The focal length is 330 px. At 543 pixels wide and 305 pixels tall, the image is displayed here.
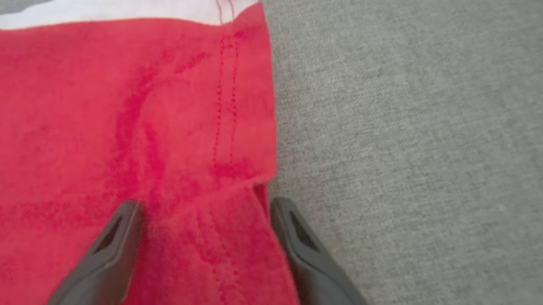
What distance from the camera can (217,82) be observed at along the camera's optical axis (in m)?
0.12

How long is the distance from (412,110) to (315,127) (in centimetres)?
3.2

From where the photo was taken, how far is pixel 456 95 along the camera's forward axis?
0.12 meters

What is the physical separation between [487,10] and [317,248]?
113 millimetres

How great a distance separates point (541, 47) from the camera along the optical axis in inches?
5.04

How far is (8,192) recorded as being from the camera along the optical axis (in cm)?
11.1

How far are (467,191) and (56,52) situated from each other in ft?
0.56

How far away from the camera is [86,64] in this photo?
0.14m

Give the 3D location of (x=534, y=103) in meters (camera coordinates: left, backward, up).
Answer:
(-0.082, -0.117, 0.015)

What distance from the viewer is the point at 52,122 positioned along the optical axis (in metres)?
0.12

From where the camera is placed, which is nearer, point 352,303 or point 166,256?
point 352,303

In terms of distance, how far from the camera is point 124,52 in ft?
0.45

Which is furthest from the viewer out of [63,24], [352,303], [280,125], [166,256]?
[63,24]

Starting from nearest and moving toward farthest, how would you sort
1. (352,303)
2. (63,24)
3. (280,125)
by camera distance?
(352,303) < (280,125) < (63,24)

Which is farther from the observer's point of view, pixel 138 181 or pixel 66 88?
pixel 66 88

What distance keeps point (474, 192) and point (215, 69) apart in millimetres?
95

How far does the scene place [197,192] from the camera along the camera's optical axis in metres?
0.10

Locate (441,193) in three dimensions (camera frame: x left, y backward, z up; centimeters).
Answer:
(-5.0, -10.4, -1.3)

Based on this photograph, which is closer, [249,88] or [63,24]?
[249,88]

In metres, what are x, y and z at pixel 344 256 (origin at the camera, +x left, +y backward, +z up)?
(-0.021, -0.096, -0.030)

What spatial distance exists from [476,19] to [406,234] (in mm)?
88

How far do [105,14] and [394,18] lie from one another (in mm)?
124

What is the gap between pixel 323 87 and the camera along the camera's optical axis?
0.410 feet
